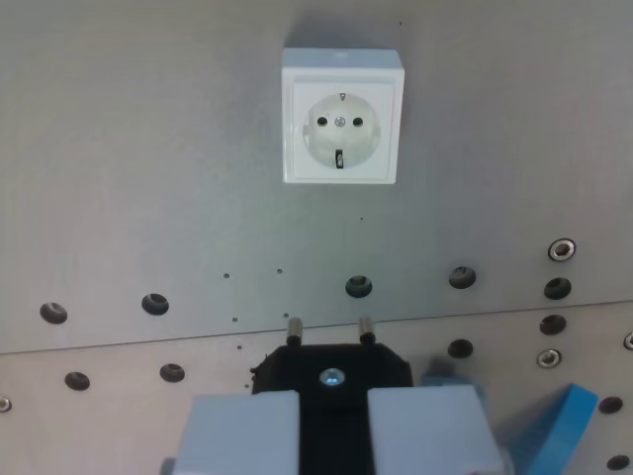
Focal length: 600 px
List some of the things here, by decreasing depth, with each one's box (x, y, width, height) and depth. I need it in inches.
1. blue plastic part: [509, 385, 89, 90]; 17.6 in
2. white power socket: [282, 48, 123, 136]; 12.3 in

